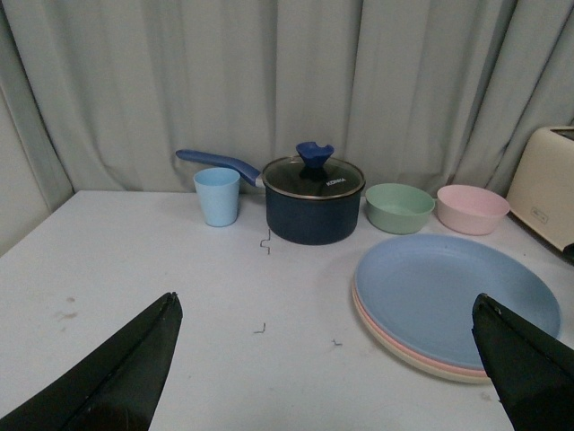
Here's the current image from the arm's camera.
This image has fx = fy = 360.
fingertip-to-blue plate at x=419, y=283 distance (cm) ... 42.4
